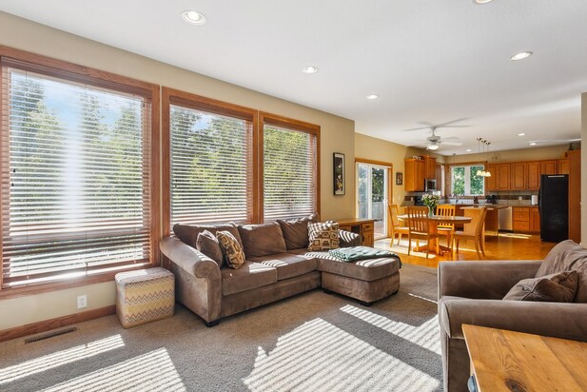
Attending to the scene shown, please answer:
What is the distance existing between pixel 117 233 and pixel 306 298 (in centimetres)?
216

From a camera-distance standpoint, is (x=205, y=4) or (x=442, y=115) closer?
(x=205, y=4)

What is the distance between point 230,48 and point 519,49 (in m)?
2.93

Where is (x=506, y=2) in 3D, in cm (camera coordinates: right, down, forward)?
(162, -148, 222)

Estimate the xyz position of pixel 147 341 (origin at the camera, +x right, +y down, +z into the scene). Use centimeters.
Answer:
(-120, 120, 242)

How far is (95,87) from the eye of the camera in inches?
114

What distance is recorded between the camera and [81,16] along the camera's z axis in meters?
2.50

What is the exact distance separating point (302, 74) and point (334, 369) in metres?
3.17

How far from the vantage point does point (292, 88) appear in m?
4.15

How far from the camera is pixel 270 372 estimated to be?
1.98m

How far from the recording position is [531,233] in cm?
847

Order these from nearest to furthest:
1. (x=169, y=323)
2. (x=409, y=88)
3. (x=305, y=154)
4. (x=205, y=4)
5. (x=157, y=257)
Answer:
(x=205, y=4) → (x=169, y=323) → (x=157, y=257) → (x=409, y=88) → (x=305, y=154)

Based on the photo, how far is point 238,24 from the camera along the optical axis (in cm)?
257

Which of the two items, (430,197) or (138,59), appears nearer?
(138,59)

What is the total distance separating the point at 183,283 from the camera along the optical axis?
3.03 meters

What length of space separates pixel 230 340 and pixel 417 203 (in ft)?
26.2

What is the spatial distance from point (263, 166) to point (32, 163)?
2.52m

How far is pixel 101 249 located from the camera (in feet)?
9.68

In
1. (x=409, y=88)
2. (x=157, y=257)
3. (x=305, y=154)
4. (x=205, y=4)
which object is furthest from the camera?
(x=305, y=154)

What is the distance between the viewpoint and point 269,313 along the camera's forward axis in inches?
117

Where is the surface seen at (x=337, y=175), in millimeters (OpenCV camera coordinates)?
(822, -383, 5467)

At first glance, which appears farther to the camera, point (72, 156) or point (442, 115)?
point (442, 115)

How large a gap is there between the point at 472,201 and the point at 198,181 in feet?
31.0
